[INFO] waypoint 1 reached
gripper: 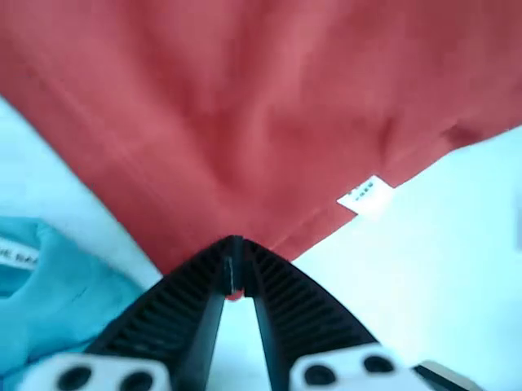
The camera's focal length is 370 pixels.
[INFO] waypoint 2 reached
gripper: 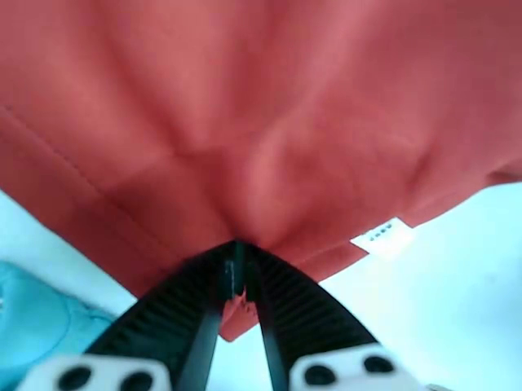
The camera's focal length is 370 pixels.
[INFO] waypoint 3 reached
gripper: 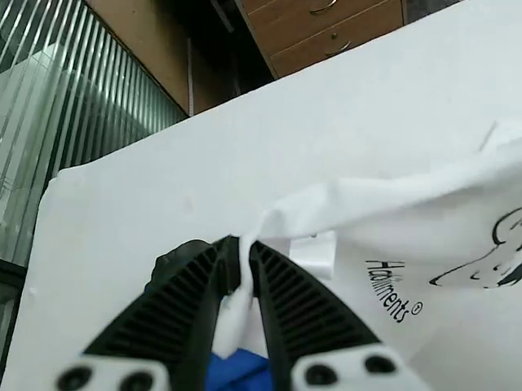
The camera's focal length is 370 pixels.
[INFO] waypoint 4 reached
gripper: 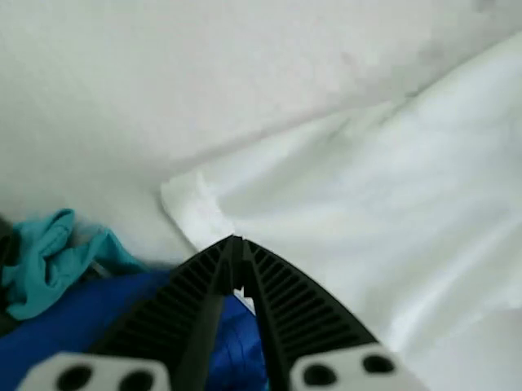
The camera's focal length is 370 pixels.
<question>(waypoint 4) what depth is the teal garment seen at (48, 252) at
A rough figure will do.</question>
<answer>0.15 m.</answer>
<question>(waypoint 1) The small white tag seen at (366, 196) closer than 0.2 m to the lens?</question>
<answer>Yes.</answer>
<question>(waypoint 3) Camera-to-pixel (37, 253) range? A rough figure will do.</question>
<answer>0.59 m.</answer>
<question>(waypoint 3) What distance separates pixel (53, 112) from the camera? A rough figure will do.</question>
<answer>0.84 m.</answer>
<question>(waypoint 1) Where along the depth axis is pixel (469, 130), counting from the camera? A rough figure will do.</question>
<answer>0.12 m.</answer>
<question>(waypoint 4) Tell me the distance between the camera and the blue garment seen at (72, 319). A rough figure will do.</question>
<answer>0.15 m.</answer>
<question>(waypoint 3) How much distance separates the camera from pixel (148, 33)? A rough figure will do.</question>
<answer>1.28 m.</answer>
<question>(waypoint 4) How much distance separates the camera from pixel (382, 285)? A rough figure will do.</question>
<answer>0.19 m.</answer>
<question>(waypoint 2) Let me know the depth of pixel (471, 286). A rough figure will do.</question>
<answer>0.13 m.</answer>
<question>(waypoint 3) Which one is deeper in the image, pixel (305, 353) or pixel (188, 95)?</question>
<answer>Pixel (188, 95).</answer>
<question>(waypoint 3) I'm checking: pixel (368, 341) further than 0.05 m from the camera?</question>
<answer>Yes.</answer>
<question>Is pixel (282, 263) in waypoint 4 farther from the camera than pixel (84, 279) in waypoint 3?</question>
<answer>No.</answer>
